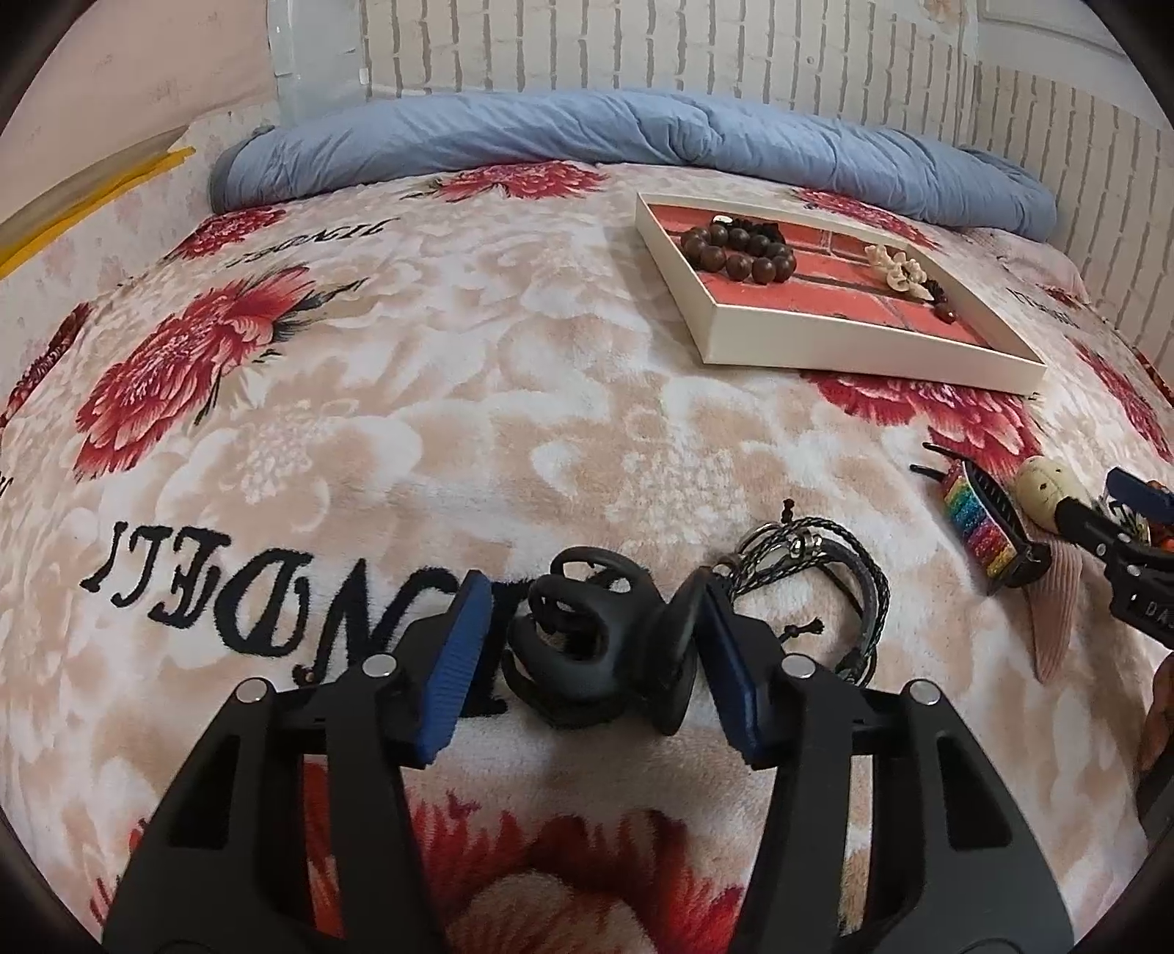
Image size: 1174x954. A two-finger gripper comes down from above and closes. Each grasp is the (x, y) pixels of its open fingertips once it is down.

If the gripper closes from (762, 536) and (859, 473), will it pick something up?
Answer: No

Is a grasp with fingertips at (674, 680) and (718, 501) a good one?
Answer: No

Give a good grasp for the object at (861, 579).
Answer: [[718, 522], [905, 636]]

